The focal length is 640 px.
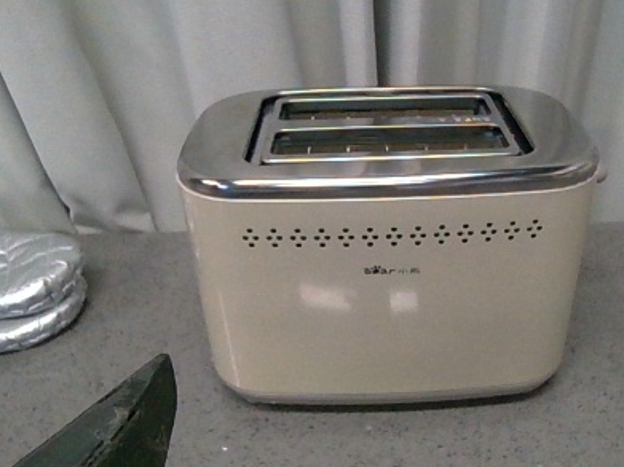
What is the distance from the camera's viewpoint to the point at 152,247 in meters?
0.638

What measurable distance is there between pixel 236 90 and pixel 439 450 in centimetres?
35.1

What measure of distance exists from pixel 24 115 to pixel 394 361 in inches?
15.84

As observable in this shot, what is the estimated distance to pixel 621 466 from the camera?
1.257 ft

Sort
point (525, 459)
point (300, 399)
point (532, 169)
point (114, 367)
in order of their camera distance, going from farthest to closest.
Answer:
1. point (114, 367)
2. point (300, 399)
3. point (525, 459)
4. point (532, 169)

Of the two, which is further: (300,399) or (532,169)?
(300,399)

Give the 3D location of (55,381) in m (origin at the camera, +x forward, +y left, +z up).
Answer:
(0.491, 0.190, -0.110)

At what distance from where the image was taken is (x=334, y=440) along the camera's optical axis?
0.419 m

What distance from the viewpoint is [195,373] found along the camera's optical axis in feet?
1.591

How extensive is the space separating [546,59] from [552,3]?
4.9cm

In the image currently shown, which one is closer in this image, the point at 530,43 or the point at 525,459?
the point at 525,459

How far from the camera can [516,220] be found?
348mm

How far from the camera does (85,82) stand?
1.919 ft

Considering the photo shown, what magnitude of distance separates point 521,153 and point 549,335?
126 millimetres

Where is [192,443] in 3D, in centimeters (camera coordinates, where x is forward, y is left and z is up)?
(42.7, 7.8, -13.8)

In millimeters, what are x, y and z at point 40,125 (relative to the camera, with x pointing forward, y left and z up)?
(591, 241, 97)

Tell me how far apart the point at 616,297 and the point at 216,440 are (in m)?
0.349

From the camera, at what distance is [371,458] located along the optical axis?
40.5cm

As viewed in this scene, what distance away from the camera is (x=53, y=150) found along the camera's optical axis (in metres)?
0.606

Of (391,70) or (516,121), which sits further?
(391,70)

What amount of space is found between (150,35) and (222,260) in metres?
0.294

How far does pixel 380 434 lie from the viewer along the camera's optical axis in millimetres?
420

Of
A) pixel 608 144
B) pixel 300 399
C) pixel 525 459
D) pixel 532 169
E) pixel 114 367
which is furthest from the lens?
pixel 608 144
